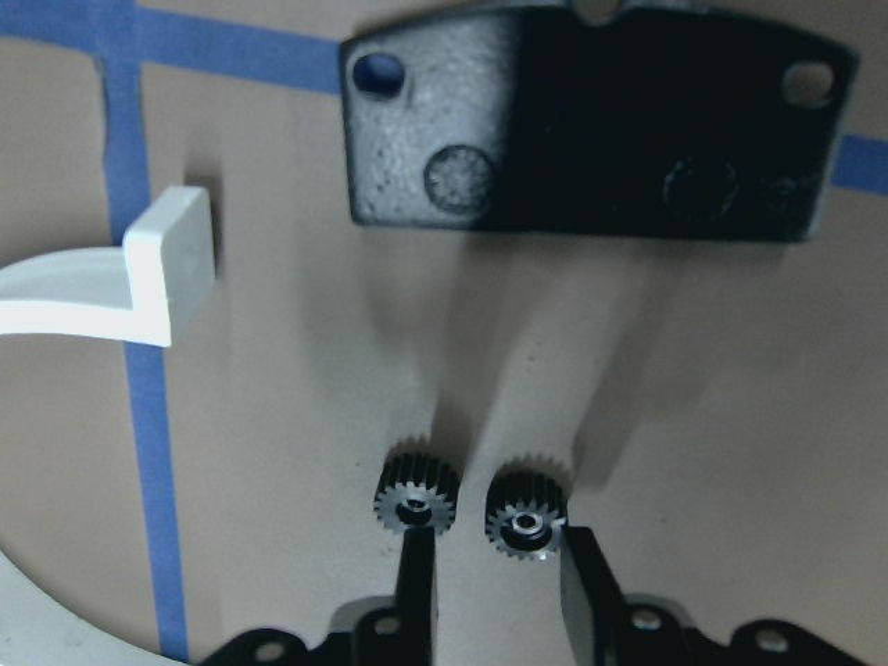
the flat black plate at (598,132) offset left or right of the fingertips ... Right by 1.5 centimetres.
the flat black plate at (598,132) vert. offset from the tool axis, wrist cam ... Up by 9.9 centimetres.
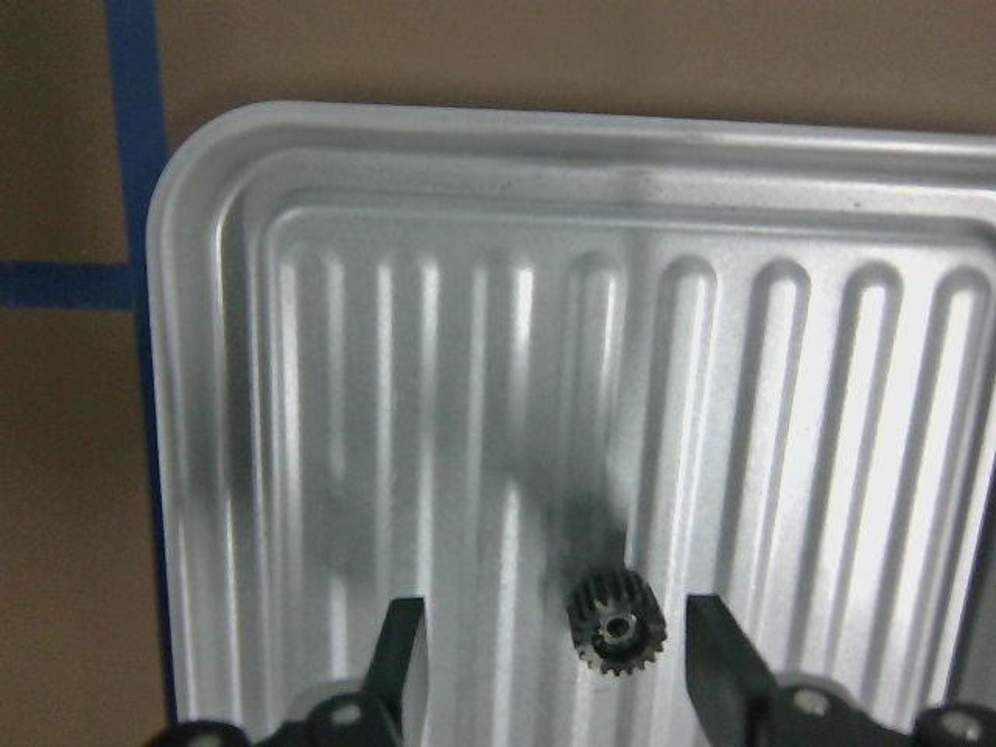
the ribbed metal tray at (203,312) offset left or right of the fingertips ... Left by 7.5 centimetres.
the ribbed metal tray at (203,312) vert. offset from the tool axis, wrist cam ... Up by 7.1 centimetres.
